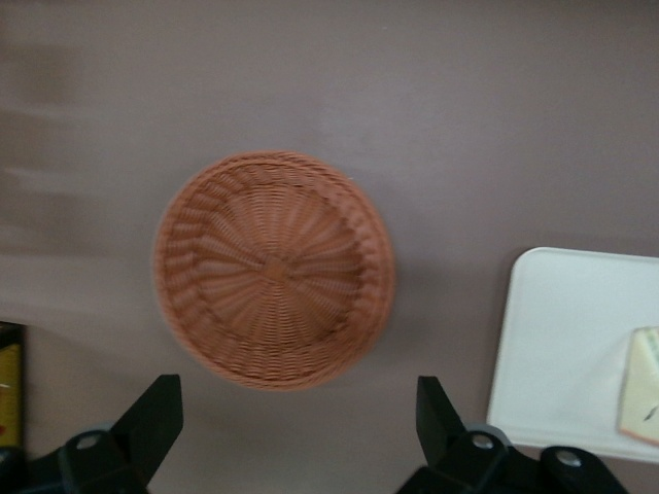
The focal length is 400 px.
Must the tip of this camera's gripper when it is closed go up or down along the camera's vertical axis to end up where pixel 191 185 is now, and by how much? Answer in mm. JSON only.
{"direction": "up", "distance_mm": 131}

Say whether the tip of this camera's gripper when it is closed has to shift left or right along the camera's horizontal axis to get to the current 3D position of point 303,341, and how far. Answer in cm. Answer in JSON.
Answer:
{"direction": "left", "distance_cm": 2.6}

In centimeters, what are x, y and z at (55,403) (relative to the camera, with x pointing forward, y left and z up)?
(59.3, 41.4, -22.6)

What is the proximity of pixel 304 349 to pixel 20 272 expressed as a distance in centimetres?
42.2

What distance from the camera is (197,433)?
58.0 centimetres

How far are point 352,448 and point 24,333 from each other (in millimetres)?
504

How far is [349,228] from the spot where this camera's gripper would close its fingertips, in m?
0.35

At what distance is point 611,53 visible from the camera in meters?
0.46

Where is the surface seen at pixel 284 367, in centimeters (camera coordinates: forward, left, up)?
(51.4, 6.1, -14.9)

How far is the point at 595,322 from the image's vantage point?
1.650 feet

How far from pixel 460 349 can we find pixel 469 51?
1.216 feet

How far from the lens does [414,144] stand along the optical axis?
49.3cm

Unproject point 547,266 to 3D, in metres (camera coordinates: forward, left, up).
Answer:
(0.497, -0.269, -0.017)

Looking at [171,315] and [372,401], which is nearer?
[171,315]

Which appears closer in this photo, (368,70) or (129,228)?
(368,70)

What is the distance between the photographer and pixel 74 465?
96mm

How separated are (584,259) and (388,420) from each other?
32.9 centimetres

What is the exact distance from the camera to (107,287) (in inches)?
21.98

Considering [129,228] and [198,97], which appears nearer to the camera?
[198,97]

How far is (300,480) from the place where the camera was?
57.6 centimetres

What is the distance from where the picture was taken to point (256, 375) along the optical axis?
1.662 feet

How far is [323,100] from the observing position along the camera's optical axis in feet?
1.62

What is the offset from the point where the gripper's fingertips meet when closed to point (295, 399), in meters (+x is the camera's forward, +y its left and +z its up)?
(0.394, 0.040, -0.154)

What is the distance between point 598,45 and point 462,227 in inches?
10.09

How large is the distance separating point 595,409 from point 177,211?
0.59 metres
